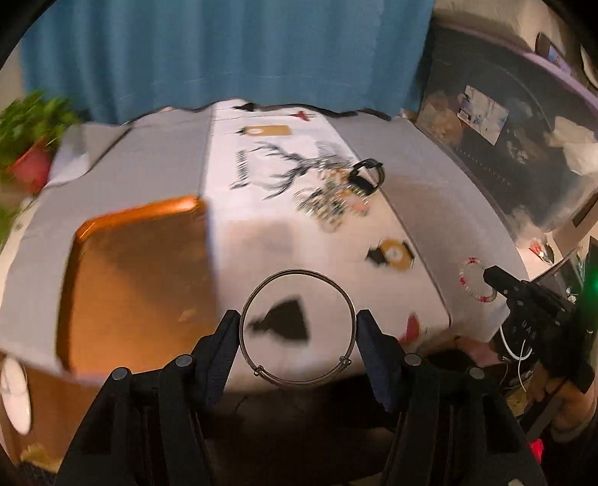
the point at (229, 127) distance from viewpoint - 511 mm
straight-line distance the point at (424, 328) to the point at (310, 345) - 152 mm
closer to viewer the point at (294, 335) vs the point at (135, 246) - the point at (294, 335)
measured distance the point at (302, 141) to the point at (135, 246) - 402 mm
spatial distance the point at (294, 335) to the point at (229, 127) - 500 mm
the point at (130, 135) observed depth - 485 mm
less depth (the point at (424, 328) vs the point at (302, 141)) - the point at (424, 328)
